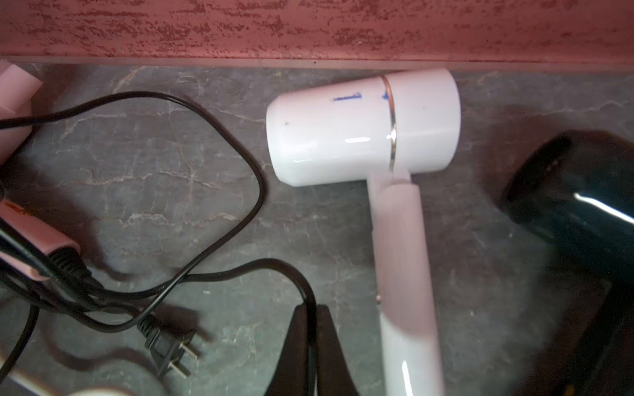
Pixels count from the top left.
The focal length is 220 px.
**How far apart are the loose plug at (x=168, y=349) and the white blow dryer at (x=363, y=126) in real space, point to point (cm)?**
About 19.7 cm

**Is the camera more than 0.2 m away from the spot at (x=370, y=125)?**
No

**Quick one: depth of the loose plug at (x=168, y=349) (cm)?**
About 15.9 cm

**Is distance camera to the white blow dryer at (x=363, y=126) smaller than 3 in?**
No

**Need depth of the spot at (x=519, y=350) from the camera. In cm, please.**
About 14.7 cm

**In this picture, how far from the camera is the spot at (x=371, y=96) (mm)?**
About 136 mm

